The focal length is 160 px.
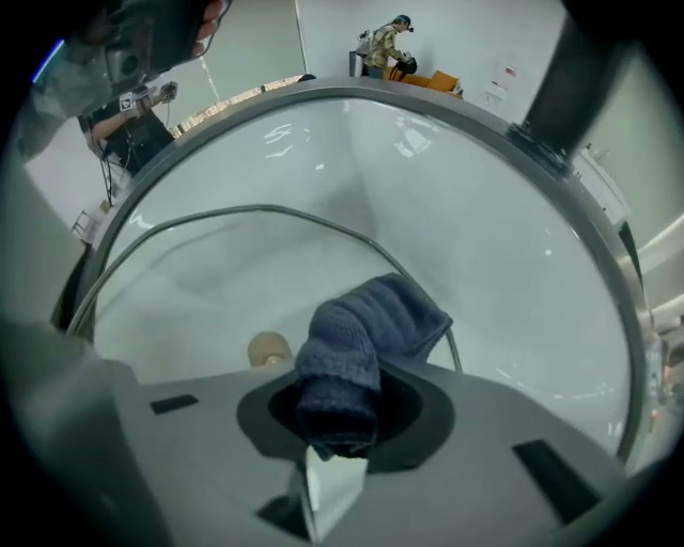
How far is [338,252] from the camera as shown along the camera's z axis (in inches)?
7.43

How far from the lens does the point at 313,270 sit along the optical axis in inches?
7.19

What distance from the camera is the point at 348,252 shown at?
0.19 meters

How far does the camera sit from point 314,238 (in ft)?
0.60

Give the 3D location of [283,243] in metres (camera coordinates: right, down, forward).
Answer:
(-0.073, -0.034, 0.176)

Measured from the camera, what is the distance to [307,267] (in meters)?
0.18

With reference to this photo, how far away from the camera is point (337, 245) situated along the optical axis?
7.41 inches

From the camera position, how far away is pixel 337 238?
18.8 centimetres

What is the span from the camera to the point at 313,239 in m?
0.18
